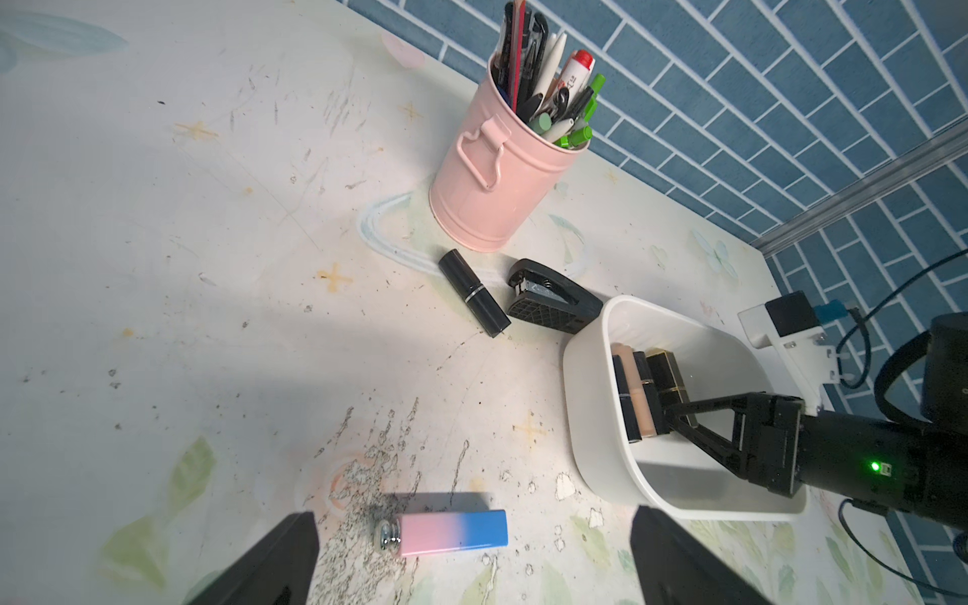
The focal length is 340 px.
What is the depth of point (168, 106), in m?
0.24
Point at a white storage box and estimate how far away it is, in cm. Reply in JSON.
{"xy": [660, 471], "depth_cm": 32.1}
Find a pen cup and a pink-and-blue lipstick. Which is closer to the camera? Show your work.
Pen cup: pixel (502, 167), depth: about 24.9 cm
Pink-and-blue lipstick: pixel (425, 532), depth: about 19.2 cm
Compare the depths: 19.2 < 24.9
Answer: pink-and-blue lipstick
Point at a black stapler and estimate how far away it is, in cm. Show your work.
Pixel: (552, 303)
Edge pixels: (541, 325), (561, 274)
Size in the image = sqrt((561 - 541)^2 + (325 - 274)^2) = 55 px
Actual size: about 4.9 cm
Depth = focal length * actual size / size in the image = 340 * 4.9 / 55 = 30.3 cm
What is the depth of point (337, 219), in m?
0.27
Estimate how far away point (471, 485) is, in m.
0.23
